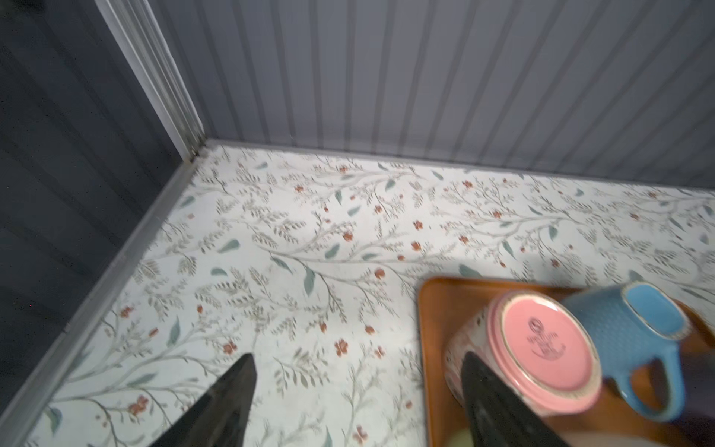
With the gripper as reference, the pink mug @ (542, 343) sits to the right.
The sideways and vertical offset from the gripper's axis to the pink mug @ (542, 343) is 0.15 m to the right and 0.08 m down.
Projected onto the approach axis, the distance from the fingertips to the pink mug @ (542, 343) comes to 0.08 m.
